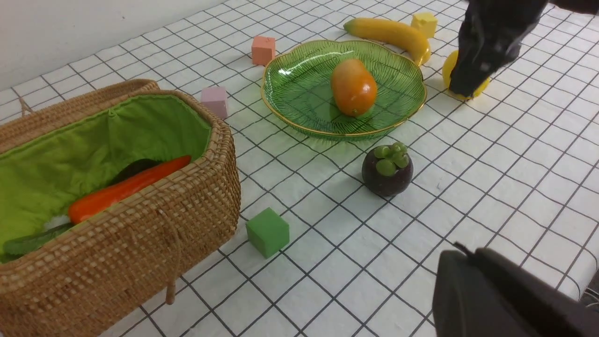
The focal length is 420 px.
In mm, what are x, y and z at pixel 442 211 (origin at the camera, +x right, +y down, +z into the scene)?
(173, 47, 524)

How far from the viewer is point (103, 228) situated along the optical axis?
35.5 centimetres

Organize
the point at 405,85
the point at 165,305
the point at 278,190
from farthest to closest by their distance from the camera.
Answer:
the point at 405,85 → the point at 278,190 → the point at 165,305

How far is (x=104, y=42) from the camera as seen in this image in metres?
0.806

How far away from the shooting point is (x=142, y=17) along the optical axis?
83.2 cm

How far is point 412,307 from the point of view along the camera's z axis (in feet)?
1.427

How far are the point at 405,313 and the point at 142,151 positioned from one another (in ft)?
1.166

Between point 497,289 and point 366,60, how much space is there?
2.245 ft

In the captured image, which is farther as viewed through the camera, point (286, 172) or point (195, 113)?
point (286, 172)

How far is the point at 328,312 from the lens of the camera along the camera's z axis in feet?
1.414

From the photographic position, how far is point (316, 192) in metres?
0.547

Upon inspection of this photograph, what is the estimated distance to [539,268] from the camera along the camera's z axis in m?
0.465

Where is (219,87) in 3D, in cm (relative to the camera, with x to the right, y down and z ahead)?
(-13.0, -13.5, 66.3)

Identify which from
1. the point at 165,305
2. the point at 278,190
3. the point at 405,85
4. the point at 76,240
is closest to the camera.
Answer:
the point at 76,240

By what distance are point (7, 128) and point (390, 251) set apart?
50.5cm

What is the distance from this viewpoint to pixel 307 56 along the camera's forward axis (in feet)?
2.387

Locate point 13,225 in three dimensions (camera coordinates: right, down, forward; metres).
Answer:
(-0.284, 0.051, 0.418)

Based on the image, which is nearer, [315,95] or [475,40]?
[475,40]

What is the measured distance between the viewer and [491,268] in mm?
103

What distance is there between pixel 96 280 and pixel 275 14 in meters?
0.711

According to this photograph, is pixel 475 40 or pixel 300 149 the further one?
pixel 300 149

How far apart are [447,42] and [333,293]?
58.9 cm

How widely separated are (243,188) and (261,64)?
12.10 inches
